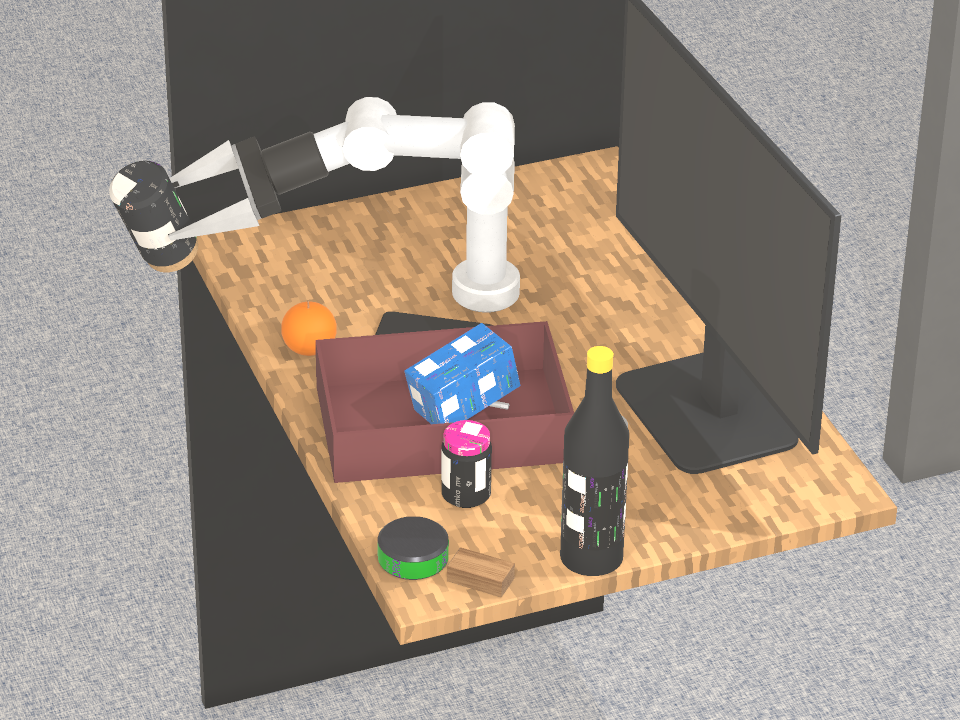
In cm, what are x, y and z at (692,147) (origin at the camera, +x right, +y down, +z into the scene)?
(26.0, -26.0, 377.6)

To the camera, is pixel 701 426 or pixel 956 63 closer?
pixel 701 426

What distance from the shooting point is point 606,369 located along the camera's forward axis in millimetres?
3527

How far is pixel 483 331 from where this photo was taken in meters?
3.902

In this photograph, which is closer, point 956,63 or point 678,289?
point 678,289

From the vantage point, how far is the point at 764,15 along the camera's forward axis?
6.529 metres

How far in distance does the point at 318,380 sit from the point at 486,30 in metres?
0.615

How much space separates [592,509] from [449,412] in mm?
319

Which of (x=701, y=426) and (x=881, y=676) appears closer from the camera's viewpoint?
(x=701, y=426)

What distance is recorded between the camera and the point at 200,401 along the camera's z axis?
14.553ft

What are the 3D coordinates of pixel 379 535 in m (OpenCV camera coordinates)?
(-0.120, 0.210, 3.683)

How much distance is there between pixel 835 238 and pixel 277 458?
4.309 ft

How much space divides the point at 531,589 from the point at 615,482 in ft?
0.559

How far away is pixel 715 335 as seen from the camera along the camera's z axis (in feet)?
12.607

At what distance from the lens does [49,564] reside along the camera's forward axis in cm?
505.6

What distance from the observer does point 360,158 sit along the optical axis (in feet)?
13.312

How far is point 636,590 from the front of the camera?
5.020 metres
